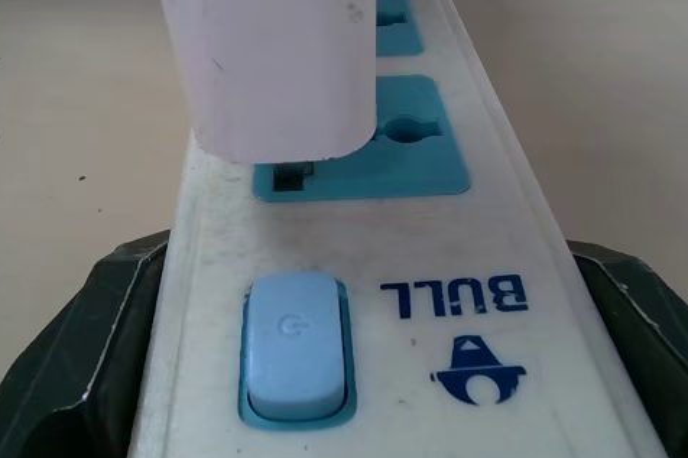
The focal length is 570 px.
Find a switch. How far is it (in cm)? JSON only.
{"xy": [294, 346], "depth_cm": 6.5}
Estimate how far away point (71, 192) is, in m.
0.14
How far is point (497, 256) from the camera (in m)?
0.07
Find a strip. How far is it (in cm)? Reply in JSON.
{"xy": [456, 270], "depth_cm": 7.2}
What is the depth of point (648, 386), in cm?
6.7
